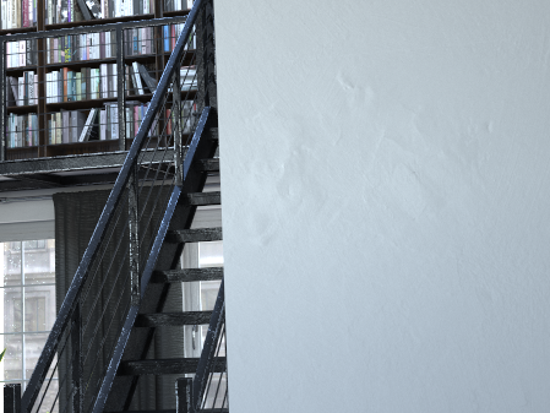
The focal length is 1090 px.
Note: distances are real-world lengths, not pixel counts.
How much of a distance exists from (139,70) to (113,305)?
1.65 metres

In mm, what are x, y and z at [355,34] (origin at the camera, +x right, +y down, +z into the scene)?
(207, -438, 2743)

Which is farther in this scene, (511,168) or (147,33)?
(147,33)

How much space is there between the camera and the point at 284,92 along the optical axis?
2783 millimetres

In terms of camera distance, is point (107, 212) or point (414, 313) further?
point (107, 212)

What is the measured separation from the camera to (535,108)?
2612mm

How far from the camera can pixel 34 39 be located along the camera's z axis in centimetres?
784

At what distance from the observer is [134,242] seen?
14.5ft

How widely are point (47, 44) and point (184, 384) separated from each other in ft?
16.5

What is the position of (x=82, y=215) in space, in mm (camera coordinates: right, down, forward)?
(-1364, 56, 7812)

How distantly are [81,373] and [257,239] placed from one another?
53.4 inches

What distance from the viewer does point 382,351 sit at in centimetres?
267

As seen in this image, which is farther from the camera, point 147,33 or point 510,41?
point 147,33

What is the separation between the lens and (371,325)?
2687mm

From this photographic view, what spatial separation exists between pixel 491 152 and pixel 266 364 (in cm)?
77

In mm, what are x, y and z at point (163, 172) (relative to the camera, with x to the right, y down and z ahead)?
(-753, -236, 7403)

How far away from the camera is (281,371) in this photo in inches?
108

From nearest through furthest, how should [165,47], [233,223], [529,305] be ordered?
[529,305]
[233,223]
[165,47]

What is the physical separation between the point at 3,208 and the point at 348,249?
5822mm

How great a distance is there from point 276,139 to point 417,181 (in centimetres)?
38

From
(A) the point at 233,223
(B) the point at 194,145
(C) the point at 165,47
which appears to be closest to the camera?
(A) the point at 233,223

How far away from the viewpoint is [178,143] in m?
5.00

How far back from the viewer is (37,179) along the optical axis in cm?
754
